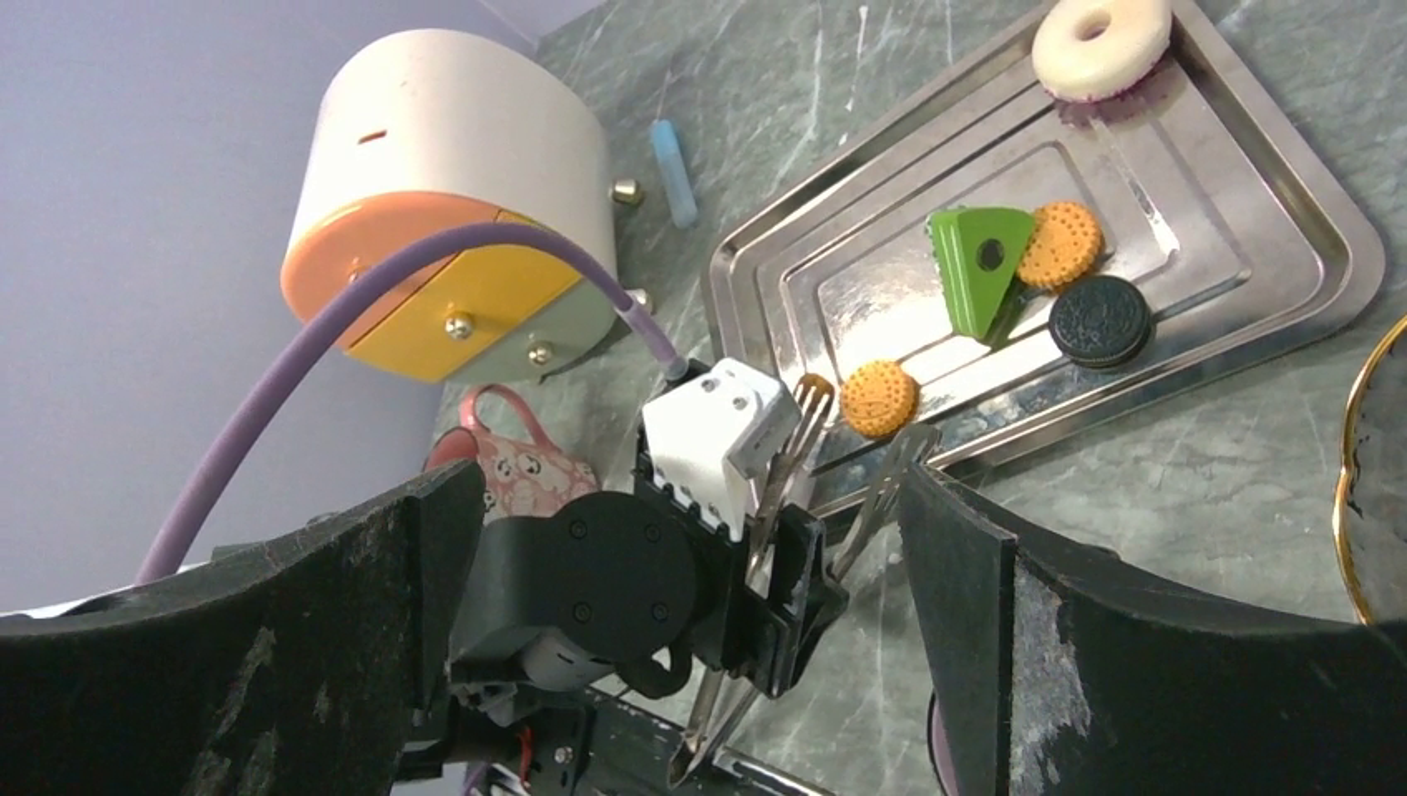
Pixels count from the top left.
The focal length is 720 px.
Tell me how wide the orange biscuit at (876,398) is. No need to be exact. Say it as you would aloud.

Forty-eight millimetres

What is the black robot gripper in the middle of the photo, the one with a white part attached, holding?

Metal tongs

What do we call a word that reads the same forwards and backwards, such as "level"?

A palindrome

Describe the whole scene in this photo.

A robot arm with a purple cable is working over a green-grey marbled surface, seen between two worn black jaws close to the camera. A shiny metal tray holds several sweet-looking items, including round orange biscuits, a dark sandwich cookie, a green wedge and a white ring. A white rounded container with colourful drawers and a pink patterned mug are also nearby.

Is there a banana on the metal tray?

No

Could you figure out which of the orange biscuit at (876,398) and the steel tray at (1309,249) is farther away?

The orange biscuit

